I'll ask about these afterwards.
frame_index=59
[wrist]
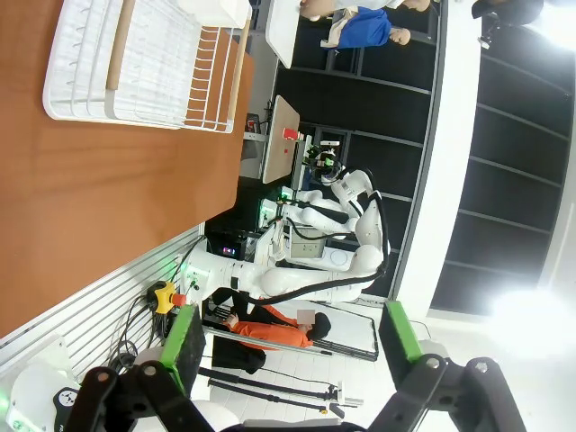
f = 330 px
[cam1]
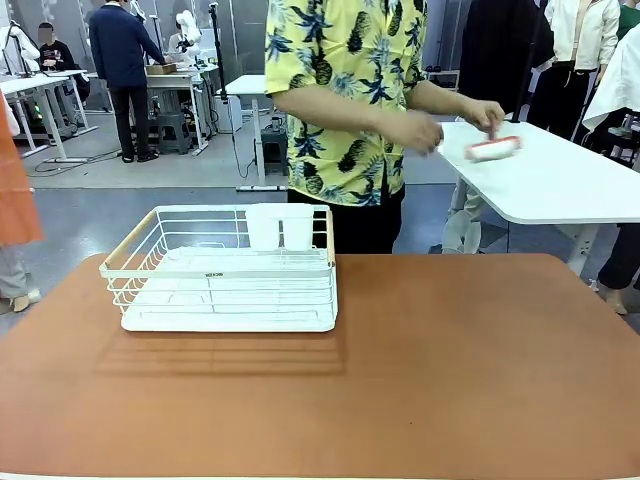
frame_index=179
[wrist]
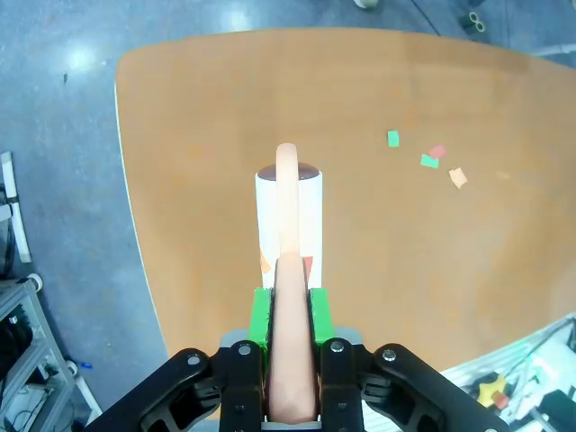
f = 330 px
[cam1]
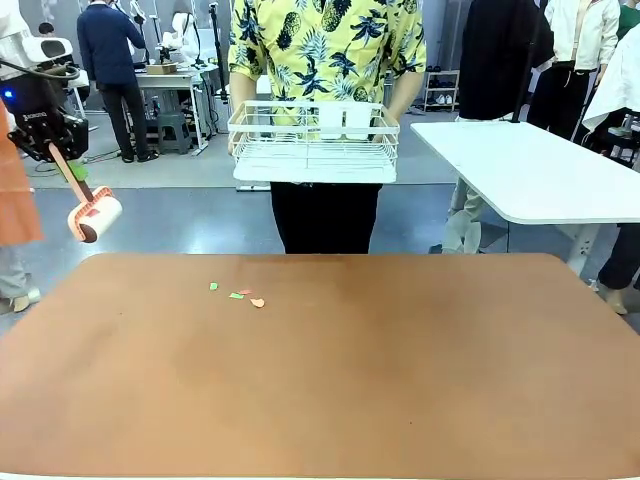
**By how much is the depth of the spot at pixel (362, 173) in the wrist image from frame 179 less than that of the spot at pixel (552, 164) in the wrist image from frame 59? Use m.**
3.33

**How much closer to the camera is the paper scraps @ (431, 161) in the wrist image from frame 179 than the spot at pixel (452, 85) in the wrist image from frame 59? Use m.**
3.37

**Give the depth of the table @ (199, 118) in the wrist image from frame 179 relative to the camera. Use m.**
0.38

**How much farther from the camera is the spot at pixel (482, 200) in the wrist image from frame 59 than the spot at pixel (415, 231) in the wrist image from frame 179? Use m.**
3.64

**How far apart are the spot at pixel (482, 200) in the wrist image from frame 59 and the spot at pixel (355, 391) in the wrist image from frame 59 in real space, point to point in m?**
3.17

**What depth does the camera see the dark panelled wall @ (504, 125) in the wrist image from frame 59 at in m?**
3.86

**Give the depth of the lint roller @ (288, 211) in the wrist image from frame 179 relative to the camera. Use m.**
0.15

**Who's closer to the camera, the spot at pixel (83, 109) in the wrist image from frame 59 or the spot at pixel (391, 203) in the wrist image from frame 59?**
spot at pixel (83, 109) in the wrist image from frame 59

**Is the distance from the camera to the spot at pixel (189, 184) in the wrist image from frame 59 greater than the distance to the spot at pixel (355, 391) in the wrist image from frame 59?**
No

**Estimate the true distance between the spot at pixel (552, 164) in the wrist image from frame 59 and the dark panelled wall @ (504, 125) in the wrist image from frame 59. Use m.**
1.04

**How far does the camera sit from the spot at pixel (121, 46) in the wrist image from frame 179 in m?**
1.02

